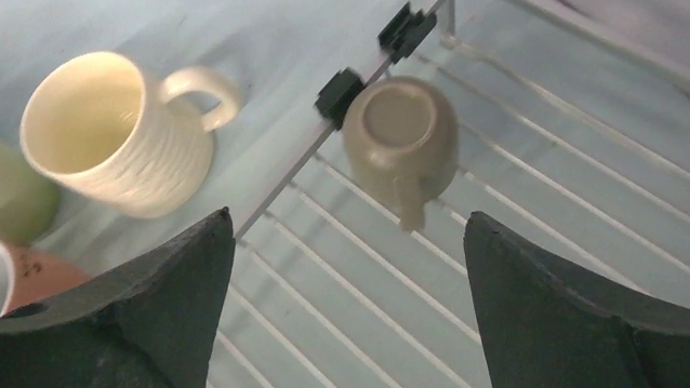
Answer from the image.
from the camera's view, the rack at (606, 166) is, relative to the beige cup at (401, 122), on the right.
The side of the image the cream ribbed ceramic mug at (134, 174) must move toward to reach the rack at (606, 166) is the right.
